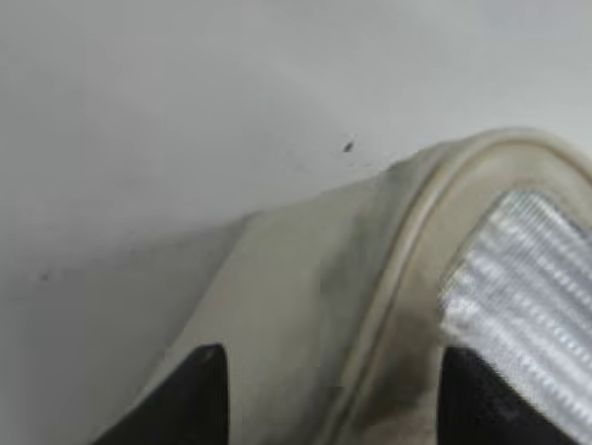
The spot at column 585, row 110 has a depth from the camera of 0.318m.
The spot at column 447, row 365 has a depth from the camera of 0.110m.
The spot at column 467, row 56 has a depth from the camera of 0.301m.
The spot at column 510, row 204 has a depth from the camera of 0.138m.
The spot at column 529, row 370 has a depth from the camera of 0.137m.
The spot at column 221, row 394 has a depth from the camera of 0.111m.
